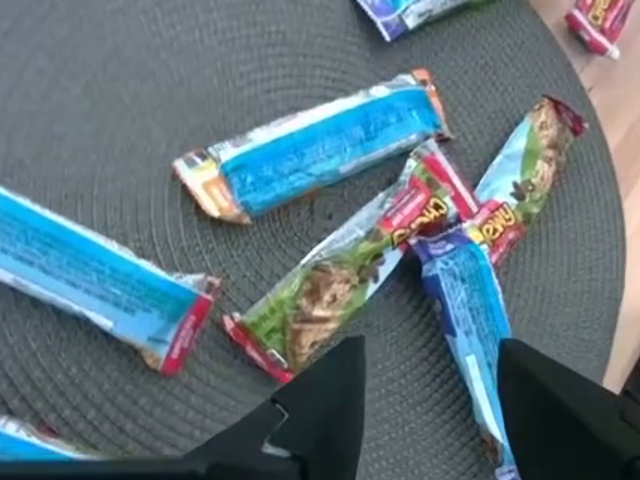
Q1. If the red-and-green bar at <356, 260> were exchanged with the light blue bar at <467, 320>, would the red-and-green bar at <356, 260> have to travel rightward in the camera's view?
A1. Yes

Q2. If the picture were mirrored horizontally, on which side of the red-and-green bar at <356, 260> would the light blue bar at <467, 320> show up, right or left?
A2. Left

